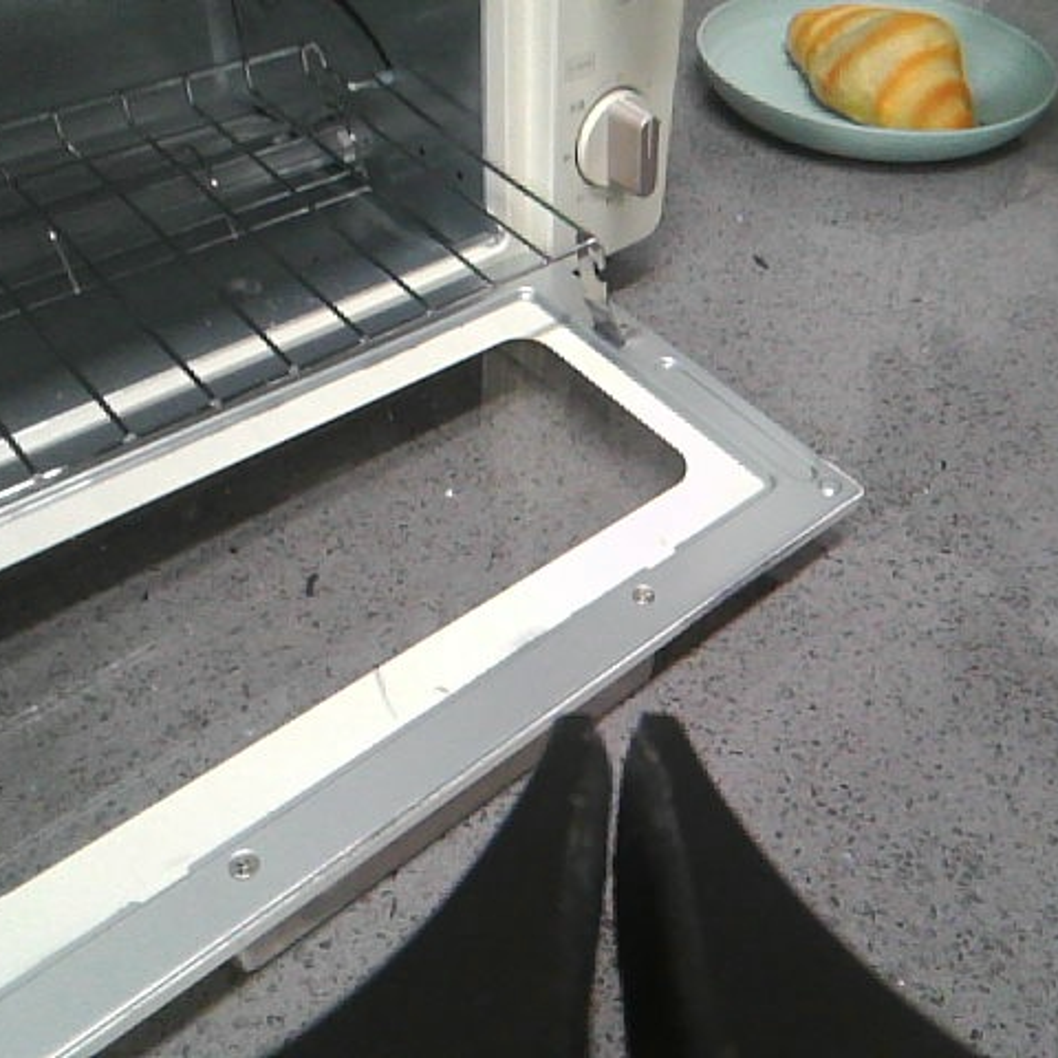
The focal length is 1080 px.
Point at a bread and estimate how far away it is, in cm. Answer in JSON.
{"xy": [880, 65], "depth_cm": 57.5}
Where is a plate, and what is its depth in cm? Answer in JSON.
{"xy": [754, 76], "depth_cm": 62.0}
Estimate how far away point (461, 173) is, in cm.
41.0
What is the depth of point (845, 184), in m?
0.546
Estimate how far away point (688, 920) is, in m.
0.075
